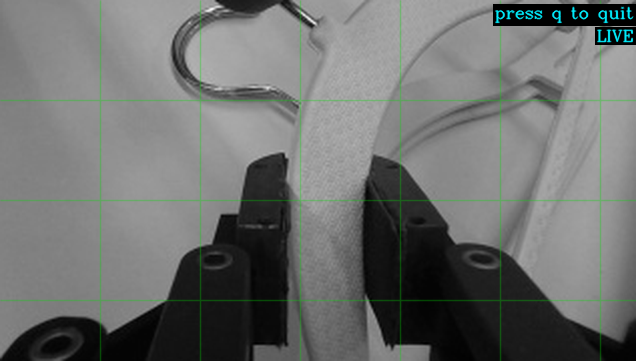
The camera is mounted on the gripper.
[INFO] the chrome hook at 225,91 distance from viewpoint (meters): 0.17
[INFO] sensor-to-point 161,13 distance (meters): 0.18
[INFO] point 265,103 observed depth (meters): 0.17
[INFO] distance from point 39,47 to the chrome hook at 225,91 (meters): 0.08
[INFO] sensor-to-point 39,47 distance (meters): 0.17
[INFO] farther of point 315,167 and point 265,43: point 265,43
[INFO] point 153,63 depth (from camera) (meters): 0.17
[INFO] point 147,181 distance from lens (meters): 0.15
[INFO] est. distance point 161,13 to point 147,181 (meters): 0.08
